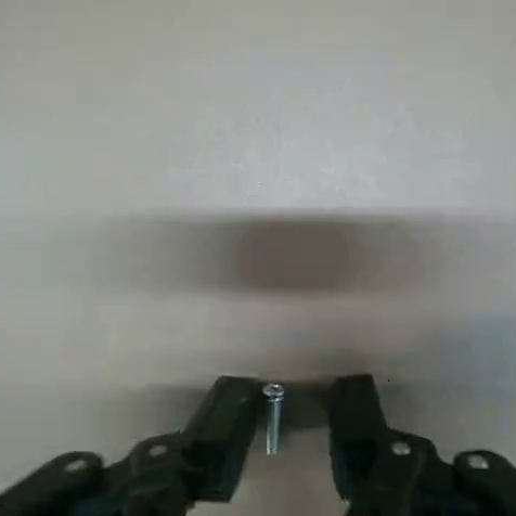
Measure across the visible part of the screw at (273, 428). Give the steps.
Real span: about 2.8 cm
Endpoints: (273, 384), (273, 453)
Span in the image = 453 - 384 = 69 px
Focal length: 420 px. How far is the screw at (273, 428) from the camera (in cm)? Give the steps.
Depth = focal length * real span / span in the image = 420 * 2.8 / 69 = 17.0 cm
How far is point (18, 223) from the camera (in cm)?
15.7
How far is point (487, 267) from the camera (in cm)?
15.9
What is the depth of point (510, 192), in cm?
15.6
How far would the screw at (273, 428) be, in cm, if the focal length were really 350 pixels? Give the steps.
Depth = focal length * real span / span in the image = 350 * 2.8 / 69 = 14.2 cm
